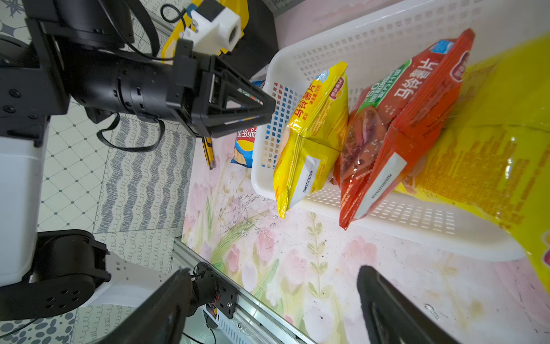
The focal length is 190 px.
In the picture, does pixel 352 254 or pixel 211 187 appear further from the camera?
pixel 211 187

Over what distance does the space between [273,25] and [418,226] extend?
1.827ft

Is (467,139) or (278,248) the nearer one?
(467,139)

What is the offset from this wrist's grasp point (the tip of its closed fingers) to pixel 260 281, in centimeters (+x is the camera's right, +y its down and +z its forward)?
(-2.9, 20.7, 37.2)

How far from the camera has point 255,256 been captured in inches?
19.17

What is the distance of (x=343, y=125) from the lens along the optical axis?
225 millimetres

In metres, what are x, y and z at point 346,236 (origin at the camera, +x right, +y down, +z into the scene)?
(0.136, 0.117, 0.351)

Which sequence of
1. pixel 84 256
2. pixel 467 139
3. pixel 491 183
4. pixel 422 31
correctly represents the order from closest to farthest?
pixel 491 183
pixel 467 139
pixel 422 31
pixel 84 256

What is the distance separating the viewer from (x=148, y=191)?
70.2cm

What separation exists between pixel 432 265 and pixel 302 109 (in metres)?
0.277

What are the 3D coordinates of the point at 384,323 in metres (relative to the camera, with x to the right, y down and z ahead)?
(0.041, 0.053, 0.071)

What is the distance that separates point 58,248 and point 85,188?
1.316 ft

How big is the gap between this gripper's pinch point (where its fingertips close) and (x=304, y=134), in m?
0.132

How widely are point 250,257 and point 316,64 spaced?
444 mm

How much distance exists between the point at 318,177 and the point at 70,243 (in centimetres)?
37.4

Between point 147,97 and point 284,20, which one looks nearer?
point 147,97

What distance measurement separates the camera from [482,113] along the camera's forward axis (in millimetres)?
149

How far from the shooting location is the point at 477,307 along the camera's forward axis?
0.783 ft

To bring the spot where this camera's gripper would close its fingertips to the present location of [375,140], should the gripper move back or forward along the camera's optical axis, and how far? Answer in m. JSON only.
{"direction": "forward", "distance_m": 0.083}

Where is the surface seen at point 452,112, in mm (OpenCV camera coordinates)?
(167, -48, 178)

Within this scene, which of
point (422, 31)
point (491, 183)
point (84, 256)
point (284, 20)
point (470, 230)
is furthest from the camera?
point (284, 20)

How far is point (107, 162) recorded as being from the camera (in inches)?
24.03

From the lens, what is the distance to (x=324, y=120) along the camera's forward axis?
0.670 feet

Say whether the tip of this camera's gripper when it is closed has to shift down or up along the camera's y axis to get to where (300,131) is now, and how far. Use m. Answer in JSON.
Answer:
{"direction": "up", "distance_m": 0.085}

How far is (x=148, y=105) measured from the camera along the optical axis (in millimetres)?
201

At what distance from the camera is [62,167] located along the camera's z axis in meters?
0.540

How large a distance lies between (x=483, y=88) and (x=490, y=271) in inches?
8.56
